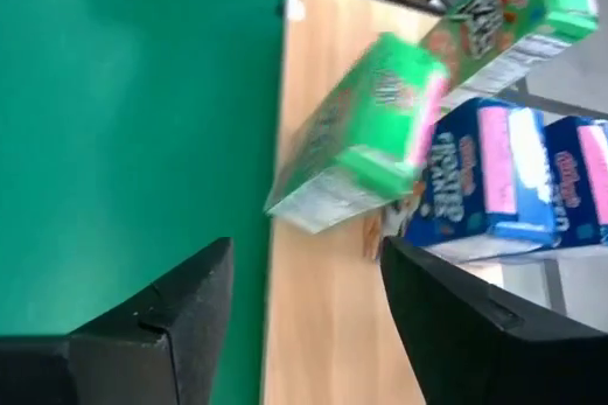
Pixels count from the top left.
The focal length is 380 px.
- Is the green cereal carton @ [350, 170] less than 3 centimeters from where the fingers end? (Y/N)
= N
